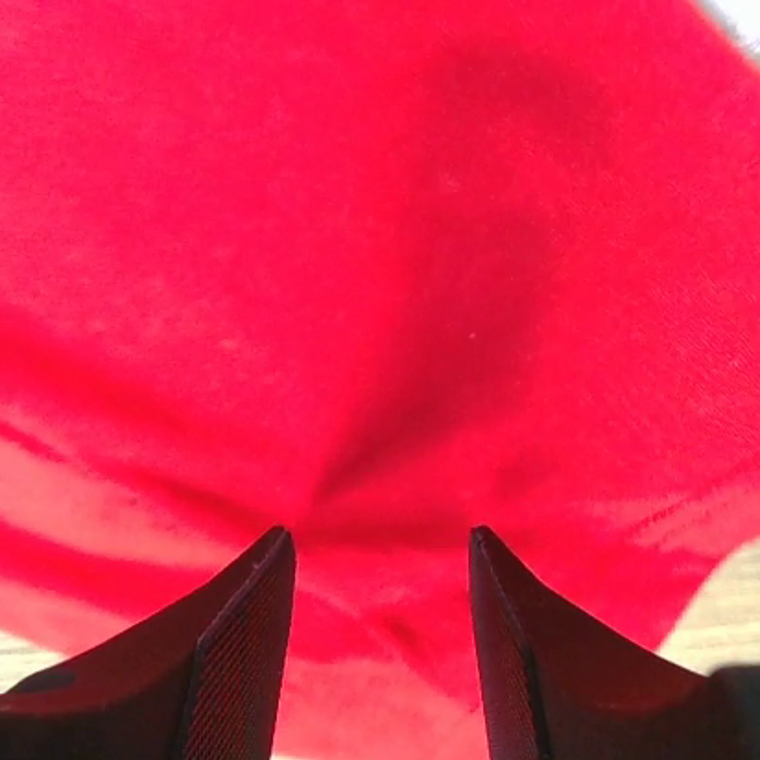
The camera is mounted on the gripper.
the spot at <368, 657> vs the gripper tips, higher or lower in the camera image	Lower.
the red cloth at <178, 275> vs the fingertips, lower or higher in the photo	Higher.
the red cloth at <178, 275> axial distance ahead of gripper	1 inch.
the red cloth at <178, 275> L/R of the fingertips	Left.
